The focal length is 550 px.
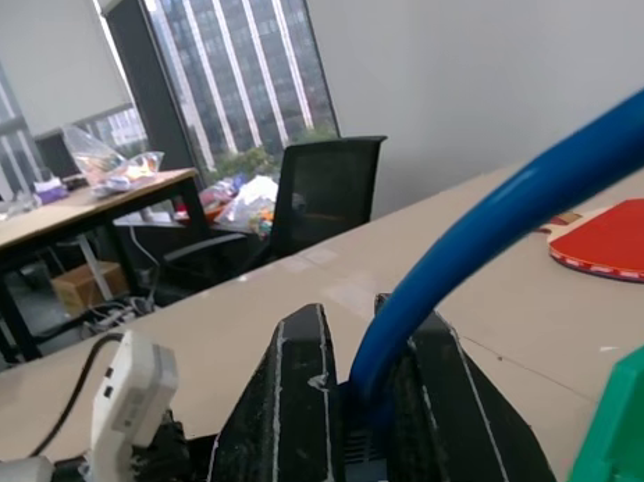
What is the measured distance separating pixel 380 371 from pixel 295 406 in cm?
1.4

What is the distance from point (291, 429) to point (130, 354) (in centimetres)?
18.9

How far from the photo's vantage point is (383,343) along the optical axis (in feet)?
0.230

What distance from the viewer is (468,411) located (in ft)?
0.211

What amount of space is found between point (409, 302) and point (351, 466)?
0.033m

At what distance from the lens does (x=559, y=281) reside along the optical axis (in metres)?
0.490

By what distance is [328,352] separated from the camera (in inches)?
2.86

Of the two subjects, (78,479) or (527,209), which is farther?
(78,479)

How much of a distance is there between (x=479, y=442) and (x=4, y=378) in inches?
28.72

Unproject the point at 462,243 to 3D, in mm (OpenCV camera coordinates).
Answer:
(15, 0, 59)

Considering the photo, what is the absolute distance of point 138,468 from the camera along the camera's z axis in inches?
9.50

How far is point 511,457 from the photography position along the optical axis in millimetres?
61

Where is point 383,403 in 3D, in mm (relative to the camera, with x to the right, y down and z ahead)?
(8, 23, 76)

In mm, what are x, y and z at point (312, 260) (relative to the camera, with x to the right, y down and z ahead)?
(-14, 26, 724)

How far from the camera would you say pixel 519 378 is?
0.367 m

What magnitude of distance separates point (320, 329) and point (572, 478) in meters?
0.207

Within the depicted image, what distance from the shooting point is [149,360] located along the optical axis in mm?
230

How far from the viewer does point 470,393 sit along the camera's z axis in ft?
0.220

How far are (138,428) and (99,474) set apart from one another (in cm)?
2.6
